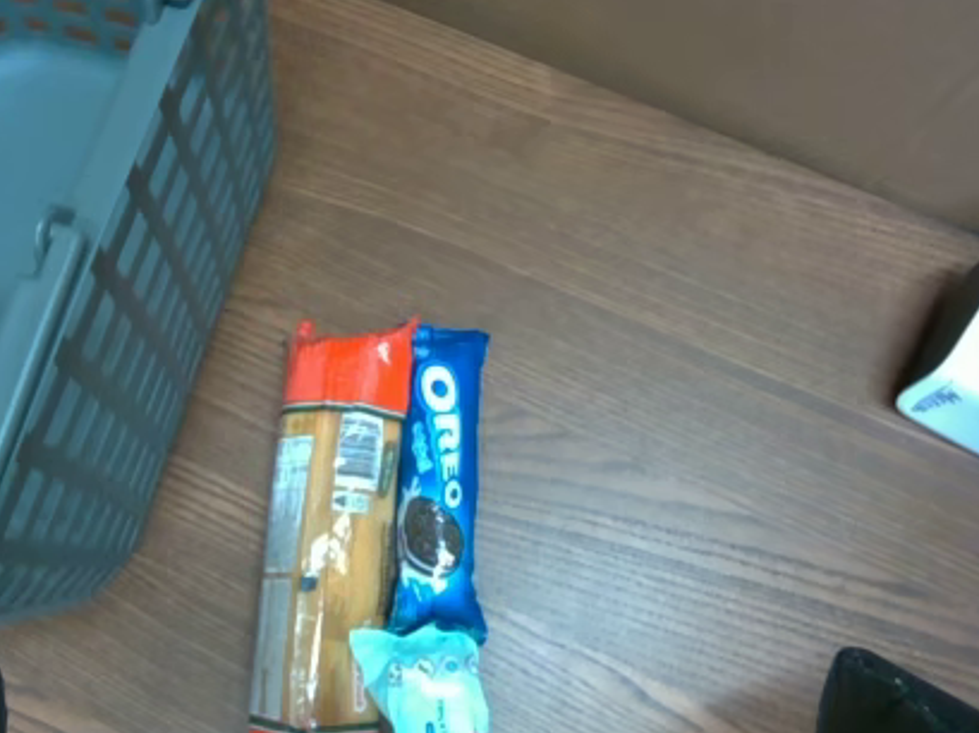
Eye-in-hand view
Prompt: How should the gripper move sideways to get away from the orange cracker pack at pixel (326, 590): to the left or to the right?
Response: Right

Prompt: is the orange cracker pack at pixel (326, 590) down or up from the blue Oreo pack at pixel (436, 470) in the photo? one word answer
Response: Down

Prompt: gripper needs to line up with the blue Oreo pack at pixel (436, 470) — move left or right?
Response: Right

